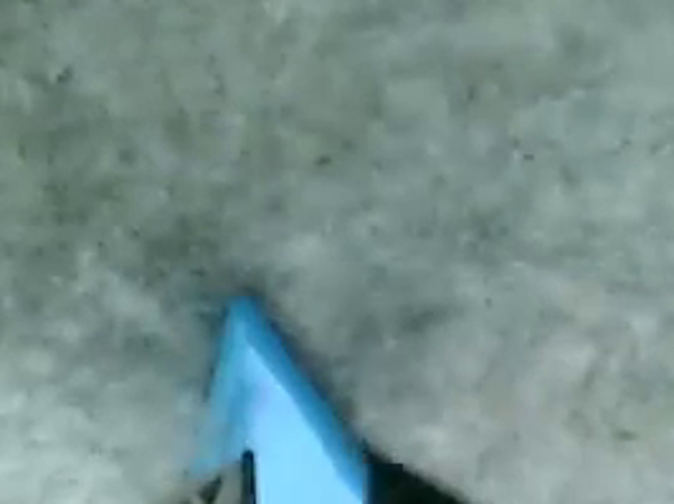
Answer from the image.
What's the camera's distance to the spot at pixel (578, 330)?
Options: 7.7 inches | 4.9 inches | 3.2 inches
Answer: 4.9 inches
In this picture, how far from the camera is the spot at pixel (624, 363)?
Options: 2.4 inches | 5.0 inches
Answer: 5.0 inches
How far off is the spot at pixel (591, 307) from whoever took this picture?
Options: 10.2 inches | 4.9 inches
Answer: 4.9 inches
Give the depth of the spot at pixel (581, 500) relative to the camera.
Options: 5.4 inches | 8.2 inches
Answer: 5.4 inches
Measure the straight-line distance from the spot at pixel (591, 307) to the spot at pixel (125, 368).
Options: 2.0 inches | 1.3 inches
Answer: 2.0 inches
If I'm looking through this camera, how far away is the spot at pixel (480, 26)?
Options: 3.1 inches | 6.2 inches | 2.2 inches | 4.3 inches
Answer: 4.3 inches
